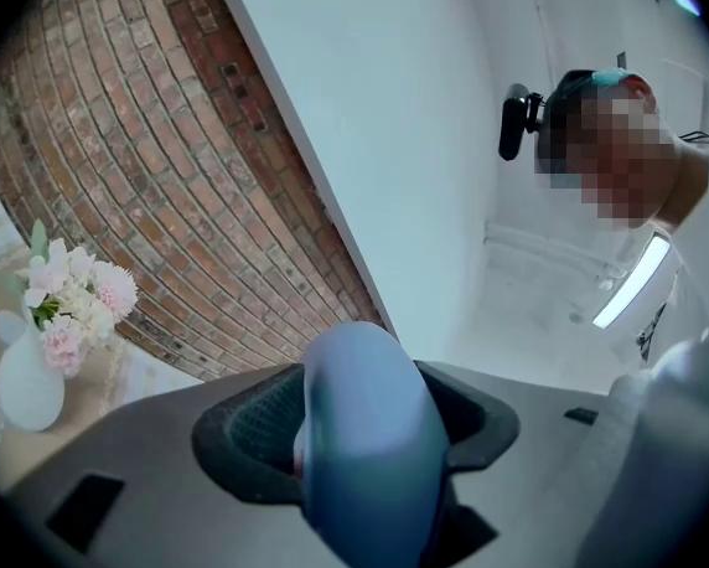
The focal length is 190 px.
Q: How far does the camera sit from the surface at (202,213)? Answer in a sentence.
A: Its depth is about 0.434 meters.
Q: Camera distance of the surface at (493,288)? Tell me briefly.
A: Approximately 2.034 meters.
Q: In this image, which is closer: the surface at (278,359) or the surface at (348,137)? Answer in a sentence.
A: That would be the surface at (348,137).
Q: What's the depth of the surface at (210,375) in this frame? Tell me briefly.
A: Depth: 0.615 meters.
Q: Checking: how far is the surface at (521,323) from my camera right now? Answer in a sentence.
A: The depth is 1.908 meters.
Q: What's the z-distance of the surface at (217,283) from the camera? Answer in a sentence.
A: Its depth is about 0.533 meters.
